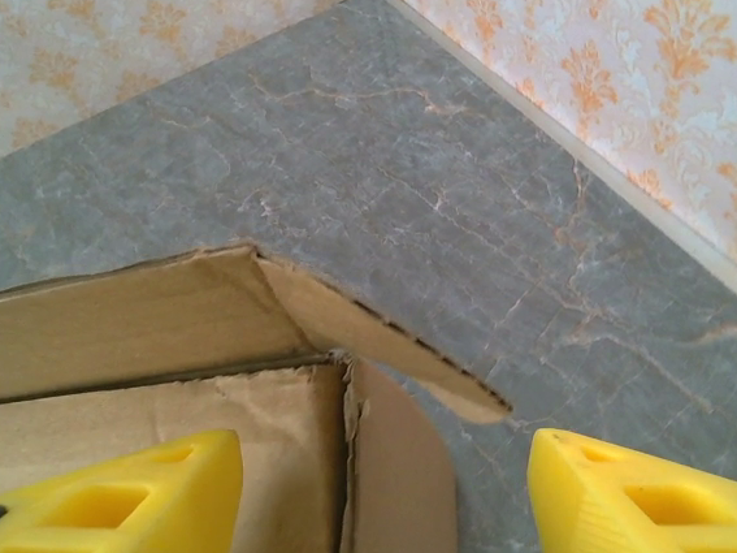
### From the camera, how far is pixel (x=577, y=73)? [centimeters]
About 35.2 centimeters.

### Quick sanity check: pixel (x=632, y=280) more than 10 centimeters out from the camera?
yes

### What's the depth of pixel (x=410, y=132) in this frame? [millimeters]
Approximately 419 millimeters.

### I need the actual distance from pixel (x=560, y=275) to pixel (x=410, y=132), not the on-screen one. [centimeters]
The distance is about 18.6 centimeters.

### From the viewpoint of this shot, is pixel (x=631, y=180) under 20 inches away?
yes

